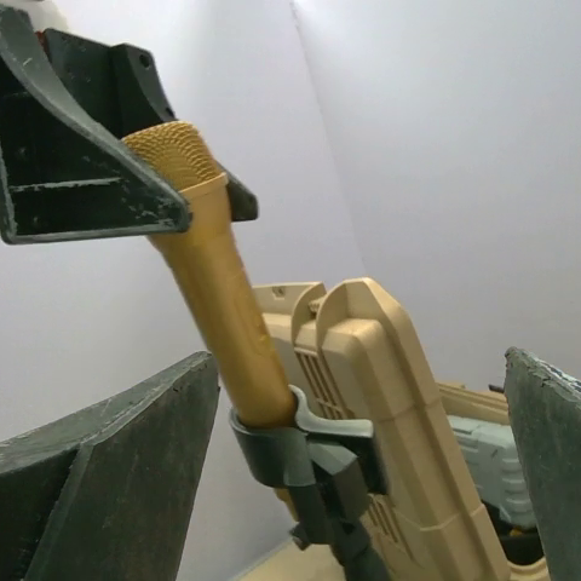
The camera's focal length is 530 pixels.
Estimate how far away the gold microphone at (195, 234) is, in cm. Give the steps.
True size ≈ 15.5 cm
Edges: (163, 125), (254, 427)
Size in pixels = √((254 − 163)² + (427 − 125)²) = 315 px
Depth = focal length × true size ÷ size in pixels = 530 × 15.5 ÷ 315 = 26.1 cm
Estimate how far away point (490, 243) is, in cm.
79.2
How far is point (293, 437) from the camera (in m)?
0.262
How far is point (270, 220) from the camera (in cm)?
93.3
